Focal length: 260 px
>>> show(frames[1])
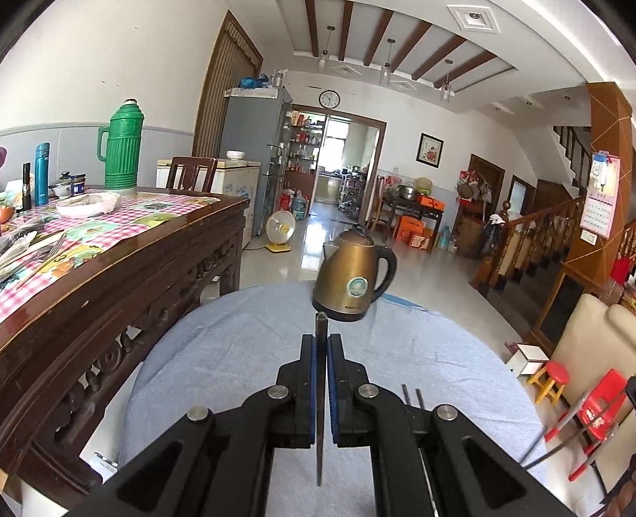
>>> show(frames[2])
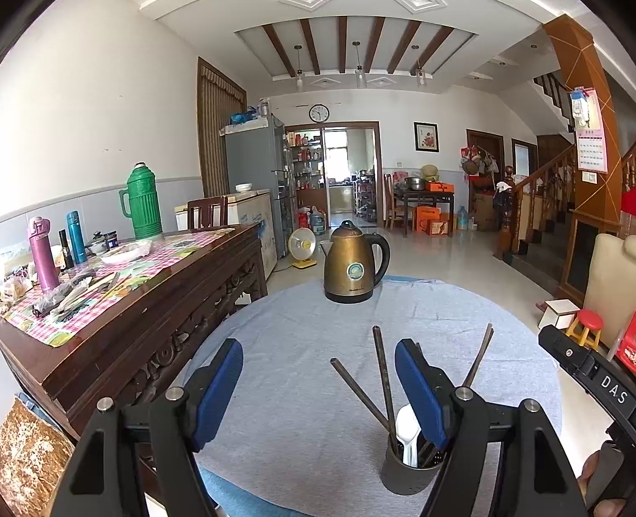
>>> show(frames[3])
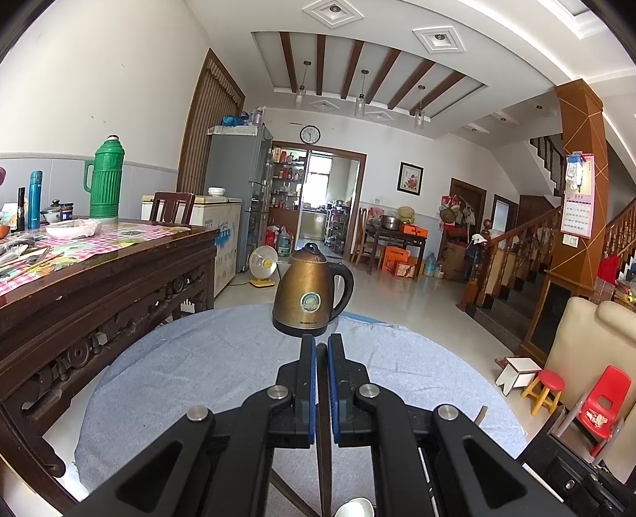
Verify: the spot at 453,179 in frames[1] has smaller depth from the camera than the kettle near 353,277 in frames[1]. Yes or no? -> No.
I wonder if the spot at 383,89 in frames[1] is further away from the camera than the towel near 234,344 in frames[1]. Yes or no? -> Yes.
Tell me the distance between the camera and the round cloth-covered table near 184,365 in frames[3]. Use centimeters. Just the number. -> 43
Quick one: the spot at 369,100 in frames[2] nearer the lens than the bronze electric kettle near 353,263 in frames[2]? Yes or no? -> No.
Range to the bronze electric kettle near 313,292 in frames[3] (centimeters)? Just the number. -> 64
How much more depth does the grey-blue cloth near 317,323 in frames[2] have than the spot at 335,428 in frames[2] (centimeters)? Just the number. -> 31
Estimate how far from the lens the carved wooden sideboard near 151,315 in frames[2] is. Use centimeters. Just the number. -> 42
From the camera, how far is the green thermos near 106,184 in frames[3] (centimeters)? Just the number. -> 66
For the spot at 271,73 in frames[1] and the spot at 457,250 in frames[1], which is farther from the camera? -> spot at 457,250 in frames[1]
